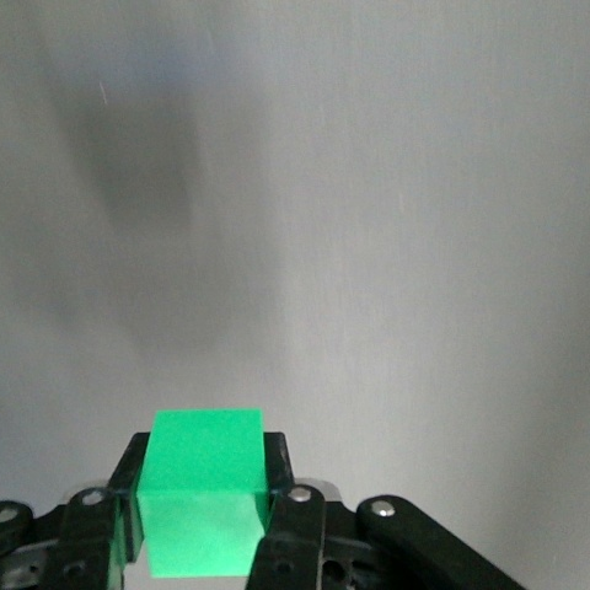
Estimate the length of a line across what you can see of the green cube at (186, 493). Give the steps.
True size ~ 3.4 cm
Edge pixels: (138, 493), (267, 493)
Apparent size = 267 - 138 = 129 px
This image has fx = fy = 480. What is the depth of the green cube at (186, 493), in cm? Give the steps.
Depth = focal length * true size / apparent size = 480 * 3.4 / 129 = 12.7 cm
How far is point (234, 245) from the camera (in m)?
0.227
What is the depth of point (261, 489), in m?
0.125
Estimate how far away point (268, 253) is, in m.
0.230
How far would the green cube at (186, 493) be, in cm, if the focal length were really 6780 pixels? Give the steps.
Depth = focal length * true size / apparent size = 6780 * 3.4 / 129 = 178.7 cm
